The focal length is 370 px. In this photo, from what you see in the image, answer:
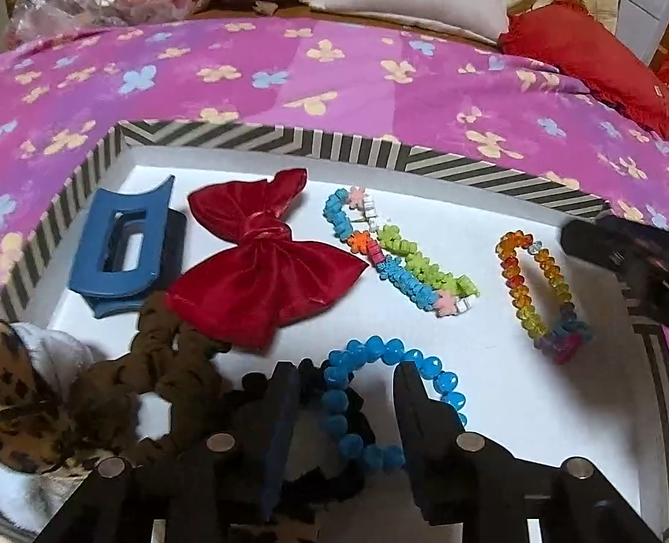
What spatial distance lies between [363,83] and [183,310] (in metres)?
0.255

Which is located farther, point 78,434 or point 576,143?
point 576,143

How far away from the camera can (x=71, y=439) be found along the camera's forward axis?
0.289 feet

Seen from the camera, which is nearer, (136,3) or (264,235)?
(264,235)

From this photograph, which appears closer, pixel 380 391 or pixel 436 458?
pixel 436 458

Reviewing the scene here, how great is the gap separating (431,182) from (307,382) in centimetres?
13.7

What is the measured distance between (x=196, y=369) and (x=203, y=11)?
0.705 metres

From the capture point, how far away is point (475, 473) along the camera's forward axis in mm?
65

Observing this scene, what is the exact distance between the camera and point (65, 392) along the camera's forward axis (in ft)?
0.321

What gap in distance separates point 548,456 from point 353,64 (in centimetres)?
36.3

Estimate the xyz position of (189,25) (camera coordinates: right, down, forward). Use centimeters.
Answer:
(-20.7, -34.5, 40.6)

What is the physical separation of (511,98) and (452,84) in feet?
0.262

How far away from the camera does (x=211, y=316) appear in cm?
13.4

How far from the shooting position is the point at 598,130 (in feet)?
1.166

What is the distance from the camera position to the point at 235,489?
6.6 cm

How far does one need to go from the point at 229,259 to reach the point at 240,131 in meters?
0.085

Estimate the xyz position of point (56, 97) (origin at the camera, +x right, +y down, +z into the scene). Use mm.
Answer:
(-305, -191, 284)

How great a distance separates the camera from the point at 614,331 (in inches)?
6.93

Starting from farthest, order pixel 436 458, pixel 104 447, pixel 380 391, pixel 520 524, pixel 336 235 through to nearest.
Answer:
pixel 336 235, pixel 380 391, pixel 104 447, pixel 436 458, pixel 520 524

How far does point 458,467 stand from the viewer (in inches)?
2.77

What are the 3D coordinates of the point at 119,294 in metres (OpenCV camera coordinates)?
(-0.091, 0.009, 0.137)

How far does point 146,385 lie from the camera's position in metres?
0.118

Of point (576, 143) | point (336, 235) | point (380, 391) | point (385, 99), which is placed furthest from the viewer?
point (576, 143)
